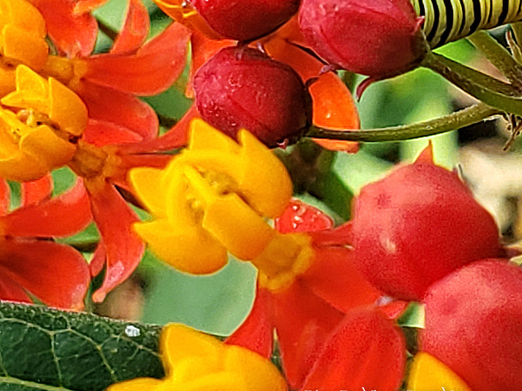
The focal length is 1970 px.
Identify whichever of point 62,140 and point 475,293 lies farther from the camera. Point 62,140 lies farther out.
Which is closest to the camera between point 134,132 and point 356,38? Point 356,38, by the look of it.
What distance separates the green stem near 409,127 from the camera? Round it. Approximately 5 inches.
Between point 62,140 and point 356,38, what's the distance? Round it. They're about 1 inch apart.
What distance separates point 134,132 from the green stem near 409,127? Round it. 1 inch or so.
